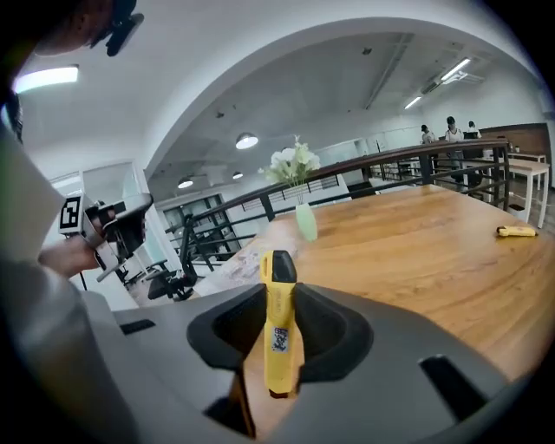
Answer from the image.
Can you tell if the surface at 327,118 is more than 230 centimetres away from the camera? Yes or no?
Yes.

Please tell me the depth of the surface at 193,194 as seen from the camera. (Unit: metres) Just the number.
5.058

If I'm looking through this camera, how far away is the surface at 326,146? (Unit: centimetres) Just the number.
566.2

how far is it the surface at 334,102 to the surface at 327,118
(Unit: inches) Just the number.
37.6

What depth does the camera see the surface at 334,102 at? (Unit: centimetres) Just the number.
372.6

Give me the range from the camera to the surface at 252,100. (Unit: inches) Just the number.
109.2

